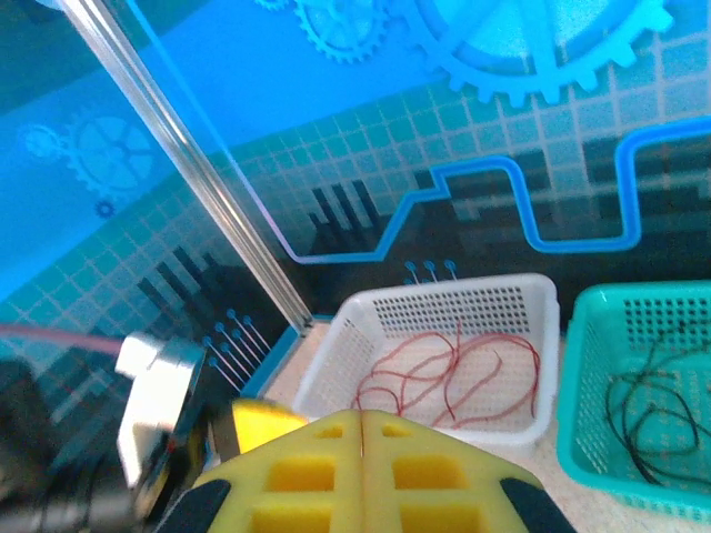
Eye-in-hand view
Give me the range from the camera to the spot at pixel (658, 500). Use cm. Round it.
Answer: Looks like 35cm.
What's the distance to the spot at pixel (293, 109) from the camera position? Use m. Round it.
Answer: The camera is 0.63m from the spot at pixel (293, 109).
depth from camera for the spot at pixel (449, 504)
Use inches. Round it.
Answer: Roughly 2in.
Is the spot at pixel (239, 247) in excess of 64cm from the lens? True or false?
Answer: true
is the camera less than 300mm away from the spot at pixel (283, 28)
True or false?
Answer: false
